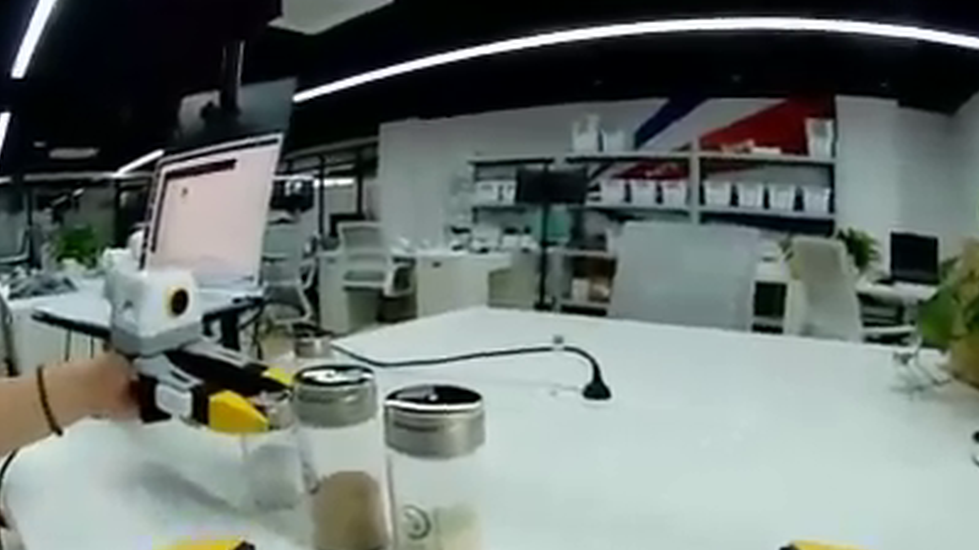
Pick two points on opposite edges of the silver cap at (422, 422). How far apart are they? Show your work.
Real span ≈ 5.0 cm
Edge pixels: (386, 422), (482, 422)
Span in the image = 482 - 386 = 96 px
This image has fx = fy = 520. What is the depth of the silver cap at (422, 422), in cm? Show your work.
Depth = focal length × real span / span in the image = 520 × 5.0 / 96 = 27.1 cm
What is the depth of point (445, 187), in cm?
591.1
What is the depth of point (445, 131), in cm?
582.3
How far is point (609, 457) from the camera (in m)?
0.484
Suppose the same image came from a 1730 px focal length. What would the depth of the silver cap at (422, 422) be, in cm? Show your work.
Depth = focal length × real span / span in the image = 1730 × 5.0 / 96 = 90.1 cm
